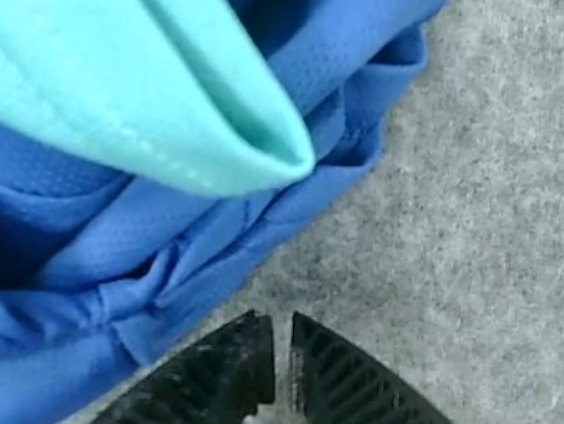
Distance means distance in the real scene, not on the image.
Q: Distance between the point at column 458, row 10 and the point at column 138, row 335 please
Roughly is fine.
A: approximately 10 cm
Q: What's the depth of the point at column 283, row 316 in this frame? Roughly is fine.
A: approximately 14 cm
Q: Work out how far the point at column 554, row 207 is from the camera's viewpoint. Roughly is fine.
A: approximately 15 cm
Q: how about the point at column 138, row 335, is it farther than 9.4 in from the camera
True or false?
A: false
